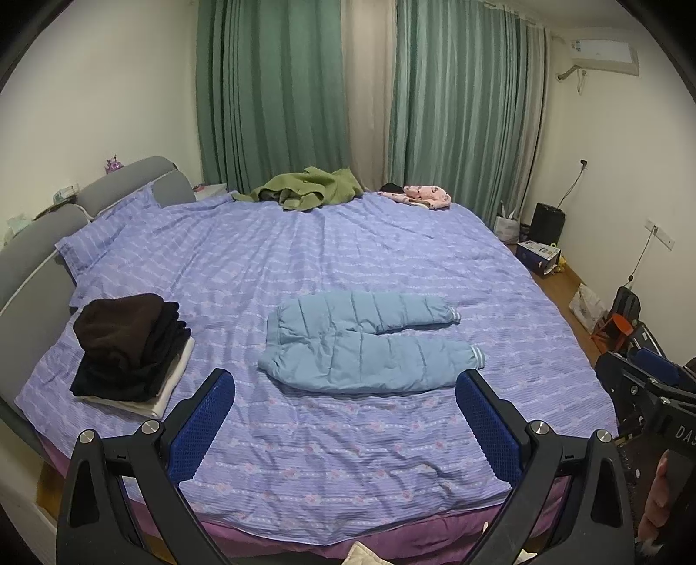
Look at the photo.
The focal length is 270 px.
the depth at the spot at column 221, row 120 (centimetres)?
Around 180.0 cm.
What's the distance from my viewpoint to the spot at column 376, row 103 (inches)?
70.7 in from the camera.
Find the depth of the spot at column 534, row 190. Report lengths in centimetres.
The spot at column 534, row 190 sits about 215.7 cm away.
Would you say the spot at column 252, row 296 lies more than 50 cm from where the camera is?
yes
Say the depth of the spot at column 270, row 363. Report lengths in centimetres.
Around 55.9 cm.
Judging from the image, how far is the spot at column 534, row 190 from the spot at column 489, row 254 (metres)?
I'd say 2.021 m.
